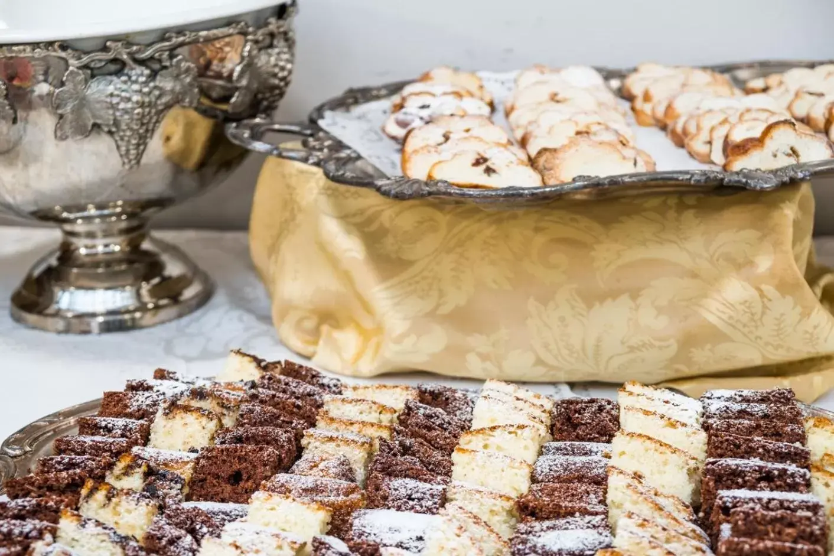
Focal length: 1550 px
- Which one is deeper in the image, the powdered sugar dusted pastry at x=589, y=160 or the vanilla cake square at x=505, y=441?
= powdered sugar dusted pastry
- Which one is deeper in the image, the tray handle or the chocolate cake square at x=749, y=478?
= tray handle
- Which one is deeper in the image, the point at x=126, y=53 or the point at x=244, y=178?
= point at x=244, y=178
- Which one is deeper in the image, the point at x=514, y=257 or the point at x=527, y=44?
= point at x=527, y=44
